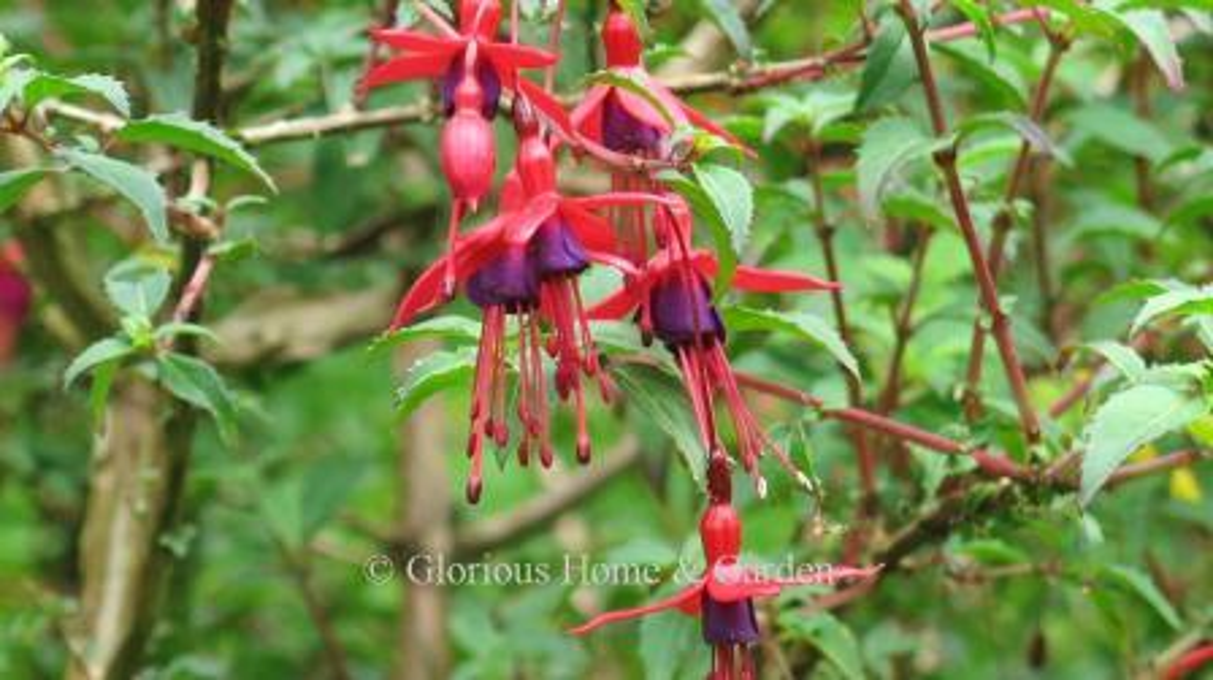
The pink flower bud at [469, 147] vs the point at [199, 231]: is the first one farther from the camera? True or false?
False
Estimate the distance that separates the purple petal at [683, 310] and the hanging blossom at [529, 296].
roughly 3.1cm
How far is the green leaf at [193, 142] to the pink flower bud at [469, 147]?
I get 10.7cm.
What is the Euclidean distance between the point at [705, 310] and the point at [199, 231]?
approx 16.5cm
